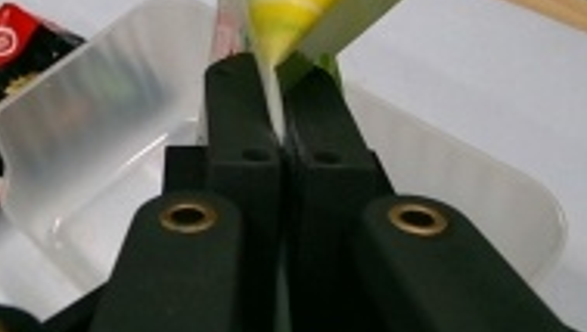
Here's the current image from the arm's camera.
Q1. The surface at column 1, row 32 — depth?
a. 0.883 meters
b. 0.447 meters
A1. b. 0.447 meters

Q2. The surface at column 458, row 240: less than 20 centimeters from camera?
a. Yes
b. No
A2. a. Yes

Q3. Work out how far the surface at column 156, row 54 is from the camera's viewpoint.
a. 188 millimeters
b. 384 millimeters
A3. b. 384 millimeters

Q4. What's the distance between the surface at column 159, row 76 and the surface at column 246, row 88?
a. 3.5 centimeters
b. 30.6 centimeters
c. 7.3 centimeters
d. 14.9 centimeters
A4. b. 30.6 centimeters

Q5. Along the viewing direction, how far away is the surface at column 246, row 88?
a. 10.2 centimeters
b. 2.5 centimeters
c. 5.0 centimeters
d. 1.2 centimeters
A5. a. 10.2 centimeters

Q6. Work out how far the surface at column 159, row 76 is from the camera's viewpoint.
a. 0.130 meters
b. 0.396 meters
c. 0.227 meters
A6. b. 0.396 meters

